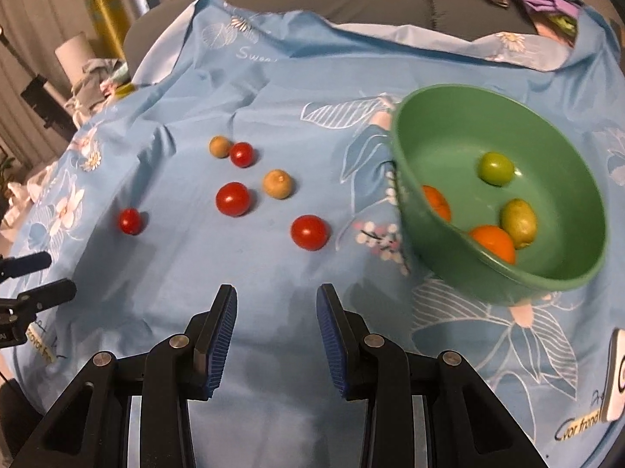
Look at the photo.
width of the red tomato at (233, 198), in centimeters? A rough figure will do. 3 centimeters
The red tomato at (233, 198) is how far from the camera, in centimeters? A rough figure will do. 23 centimeters
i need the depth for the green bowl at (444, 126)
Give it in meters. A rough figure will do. 0.21 meters
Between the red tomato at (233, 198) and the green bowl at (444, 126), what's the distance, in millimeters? 217 millimeters
